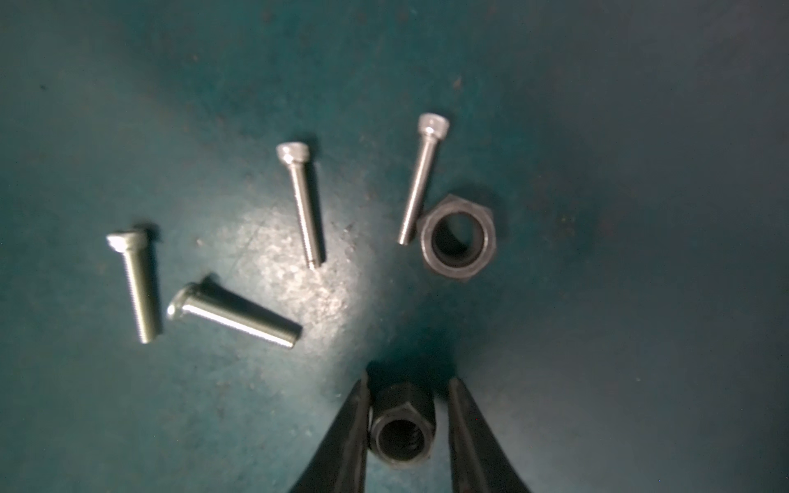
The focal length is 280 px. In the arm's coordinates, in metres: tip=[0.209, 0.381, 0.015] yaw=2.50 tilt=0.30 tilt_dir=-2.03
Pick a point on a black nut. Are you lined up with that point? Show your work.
Black nut: at (402, 427)
Where the gripper would land: (401, 396)
Gap right in the image ≈ 0.001 m
Gap up in the image ≈ -0.008 m
Image right, in the arm's axes = (cos(yaw), sin(yaw)) = (cos(2.50), sin(2.50)) = (-0.801, 0.598)
Image up, in the arm's axes = (-sin(yaw), cos(yaw)) = (-0.598, -0.801)
Move = gap right × image right + gap up × image up = 0.001 × (-0.801, 0.598) + (-0.008) × (-0.598, -0.801) = (0.004, 0.007) m
Goal = tip + move = (0.209, 0.381) + (0.004, 0.007) = (0.213, 0.388) m
Length of the move = √(0.004² + 0.007²) = 0.008 m
Lined up (within 0.02 m)? 0.008 < 0.02, so yes
